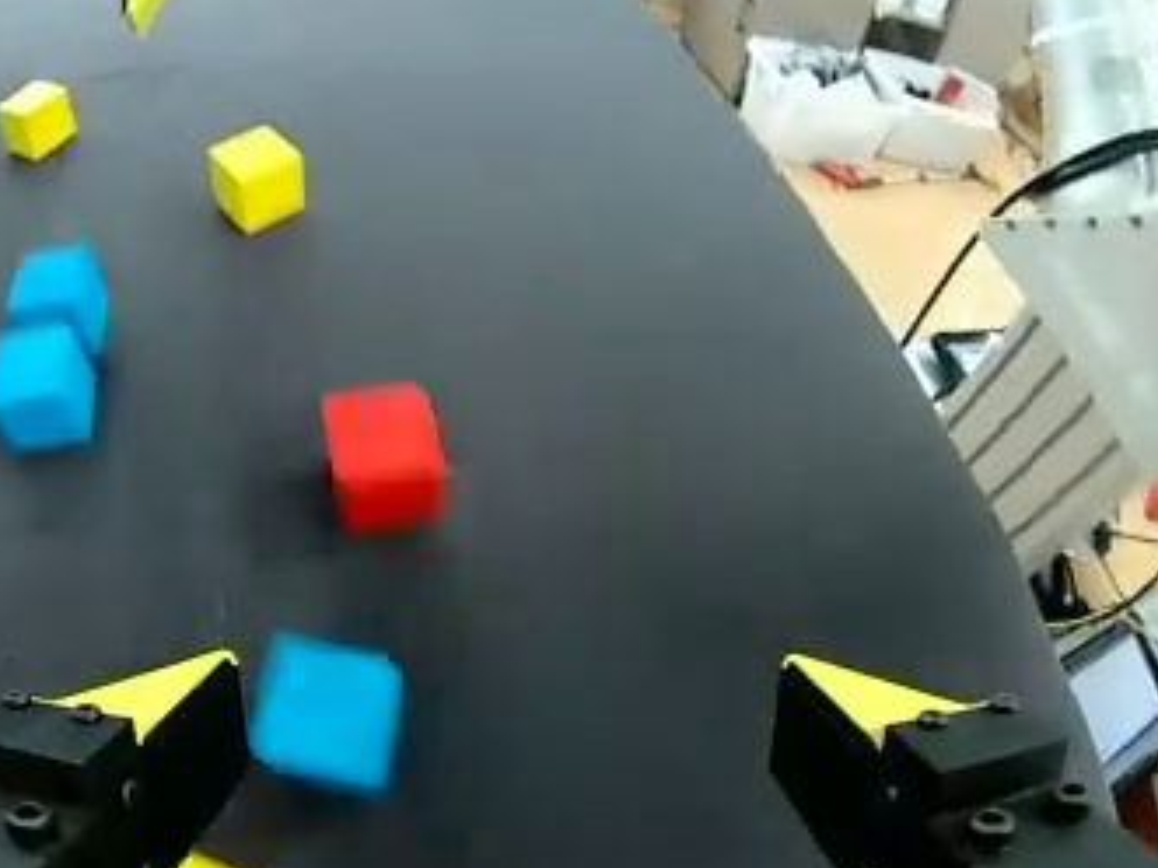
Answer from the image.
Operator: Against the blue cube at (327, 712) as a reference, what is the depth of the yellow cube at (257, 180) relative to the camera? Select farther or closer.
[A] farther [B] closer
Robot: [A] farther
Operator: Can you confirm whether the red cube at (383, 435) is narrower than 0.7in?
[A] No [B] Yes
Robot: [A] No
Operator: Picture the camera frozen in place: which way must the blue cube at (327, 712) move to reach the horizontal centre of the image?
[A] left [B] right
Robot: [B] right
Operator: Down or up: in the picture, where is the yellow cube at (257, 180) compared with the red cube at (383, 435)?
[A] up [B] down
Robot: [A] up
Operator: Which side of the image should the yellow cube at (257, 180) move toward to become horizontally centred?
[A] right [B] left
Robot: [A] right
